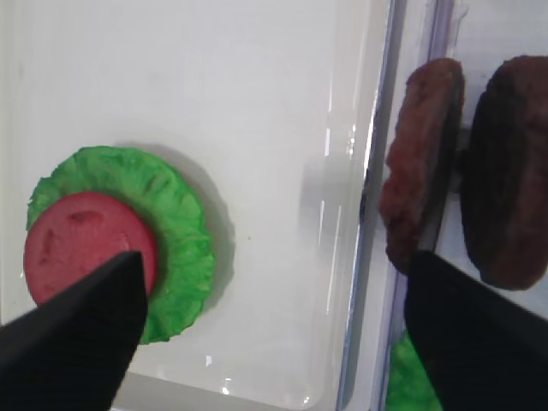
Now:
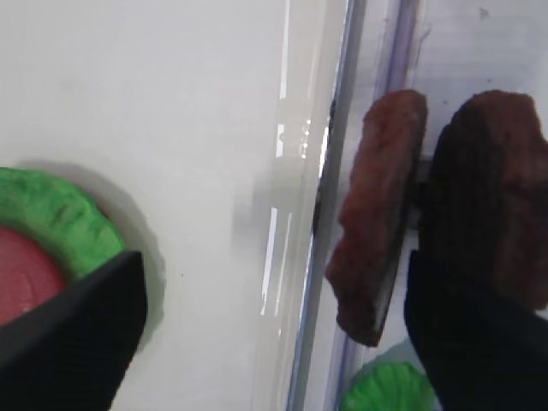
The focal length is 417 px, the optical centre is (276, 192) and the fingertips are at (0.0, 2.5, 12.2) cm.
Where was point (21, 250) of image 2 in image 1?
[121, 213]
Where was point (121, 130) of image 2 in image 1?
[198, 114]
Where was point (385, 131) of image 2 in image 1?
[424, 88]
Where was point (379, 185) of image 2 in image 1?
[419, 130]
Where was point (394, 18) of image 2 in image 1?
[433, 3]
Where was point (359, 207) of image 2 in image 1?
[403, 149]
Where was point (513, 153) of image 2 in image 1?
[533, 99]
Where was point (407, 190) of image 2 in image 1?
[444, 138]
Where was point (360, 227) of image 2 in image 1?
[404, 164]
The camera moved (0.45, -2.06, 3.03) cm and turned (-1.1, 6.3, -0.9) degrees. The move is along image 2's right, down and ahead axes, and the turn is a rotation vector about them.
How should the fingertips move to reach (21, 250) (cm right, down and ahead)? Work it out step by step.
Match in image 1: (121, 213)
Lens distortion: small
Corrected for the turn = (121, 213) rotated by (1.1, -6.3, 0.9) degrees = (66, 203)
Parallax in y = 203 - 250 = -47 px
Pixels from centre = 203 - 192 = 11 px
Depth = (focal length * move down - pixels from centre * move ahead) / parallax = (417 * (-2.06) - 11 * 3.03) / (-47) = (-859.02 - 33.33) / (-47) = -892.35 / (-47) = 19.0 cm
Right of the camera = (x - centre x) * depth / focal length = (21 - 276) * 19.0 / 417 = -11.6 cm
Down from the camera = (y - centre y) * depth / focal length = (250 - 192) * 19.0 / 417 = 2.6 cm
From the fingertips = (right, down, depth) - fingertips = (-11.6, 2.6, 19.0) - (0.0, 2.5, 12.2) = (-11.6, 0.1, 6.8) cm
Between the fingers? no
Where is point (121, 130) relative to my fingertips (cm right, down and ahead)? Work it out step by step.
Match in image 1: (198, 114)
Lens distortion: small
Corrected for the turn = (198, 114) rotated by (1.1, -6.3, 0.9) degrees = (150, 102)
Parallax in x = 150 - 121 = 29 px
Pixels from centre = 150 - 276 = -126 px
Depth = (focal length * move right - pixels from centre * move ahead) / parallax = (417 * 0.45 - (-126) * 3.03) / 29 = (187.65 - (-381.78)) / 29 = 569.43 / 29 = 19.6 cm
Right of the camera = (x - centre x) * depth / focal length = (121 - 276) * 19.6 / 417 = -7.3 cm
Down from the camera = (y - centre y) * depth / focal length = (130 - 192) * 19.6 / 417 = -2.9 cm
From the fingertips = (right, down, depth) - fingertips = (-7.3, -2.9, 19.6) - (0.0, 2.5, 12.2) = (-7.3, -5.4, 7.4) cm
Between the fingers? no
